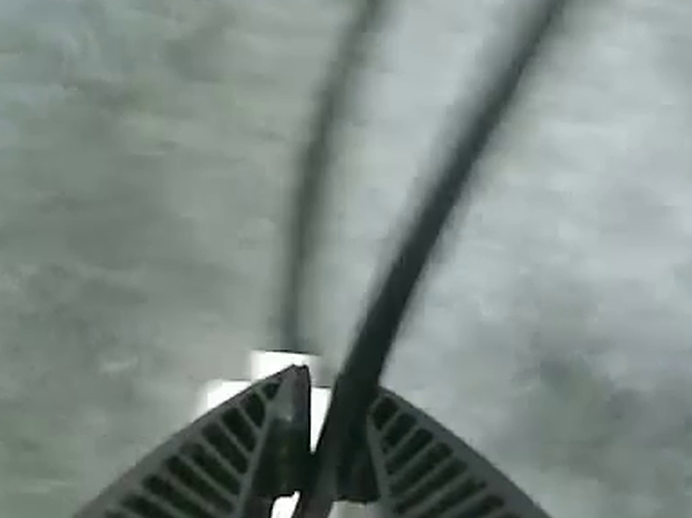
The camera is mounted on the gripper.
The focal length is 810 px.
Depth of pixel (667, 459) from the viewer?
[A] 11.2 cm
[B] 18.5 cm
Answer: B
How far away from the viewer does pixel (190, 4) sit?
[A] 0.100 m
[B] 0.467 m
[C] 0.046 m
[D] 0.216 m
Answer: D
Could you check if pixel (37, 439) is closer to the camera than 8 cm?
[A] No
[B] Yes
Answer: A
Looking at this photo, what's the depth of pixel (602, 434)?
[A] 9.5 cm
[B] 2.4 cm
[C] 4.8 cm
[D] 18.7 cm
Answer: D
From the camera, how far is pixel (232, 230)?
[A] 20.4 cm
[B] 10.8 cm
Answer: A
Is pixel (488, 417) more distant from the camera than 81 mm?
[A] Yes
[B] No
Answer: A
